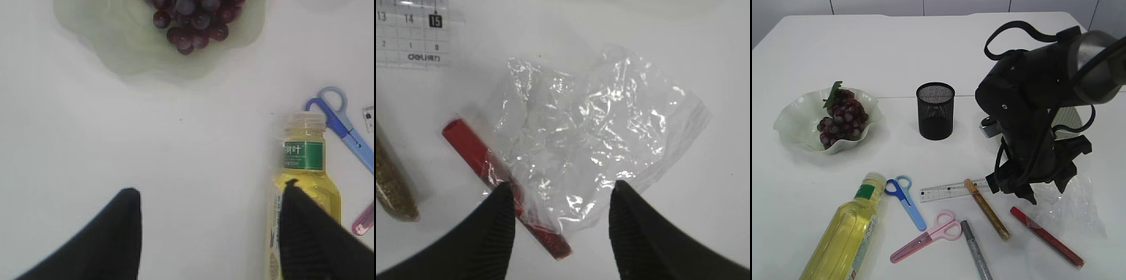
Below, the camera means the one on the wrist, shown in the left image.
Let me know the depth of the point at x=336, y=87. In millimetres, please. 444mm
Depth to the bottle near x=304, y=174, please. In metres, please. 0.39m
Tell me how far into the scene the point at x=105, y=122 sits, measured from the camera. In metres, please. 0.43m
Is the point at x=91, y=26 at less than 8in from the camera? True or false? false
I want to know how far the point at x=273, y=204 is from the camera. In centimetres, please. 41cm
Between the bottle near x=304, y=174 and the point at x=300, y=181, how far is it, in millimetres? 9mm
